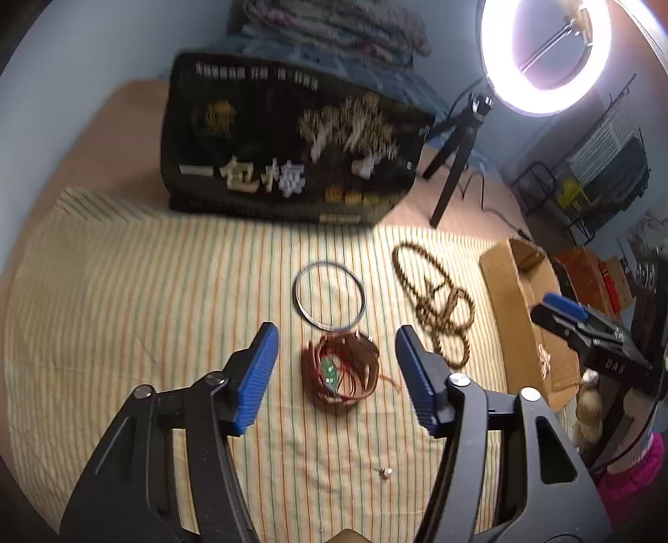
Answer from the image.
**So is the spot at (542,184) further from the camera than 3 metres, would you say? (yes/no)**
No

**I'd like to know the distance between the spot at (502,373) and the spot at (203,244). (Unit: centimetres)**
38.3 centimetres

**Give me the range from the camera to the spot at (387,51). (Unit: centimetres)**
74.4 centimetres

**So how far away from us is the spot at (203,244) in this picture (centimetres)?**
20.8 centimetres

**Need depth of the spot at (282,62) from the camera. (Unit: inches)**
5.7 inches

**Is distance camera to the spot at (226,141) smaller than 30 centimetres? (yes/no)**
Yes

